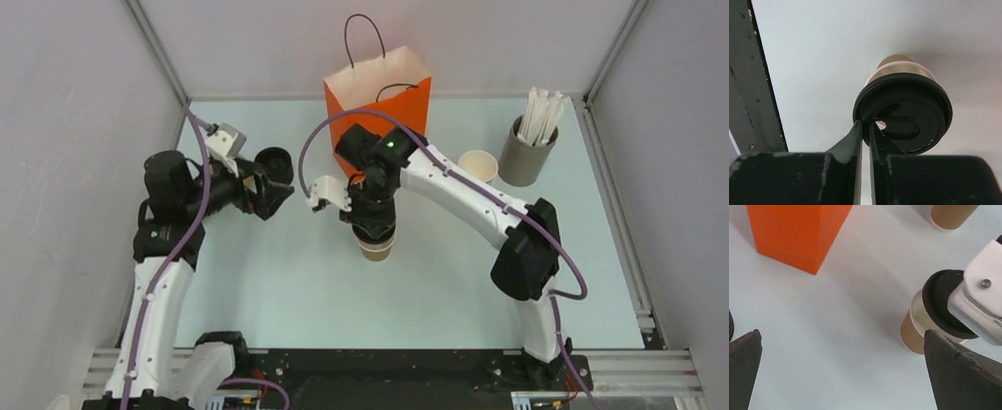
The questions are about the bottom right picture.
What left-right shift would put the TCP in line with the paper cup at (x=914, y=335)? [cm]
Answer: Right by 9.6 centimeters
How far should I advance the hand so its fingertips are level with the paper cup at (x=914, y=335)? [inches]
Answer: 5.0 inches
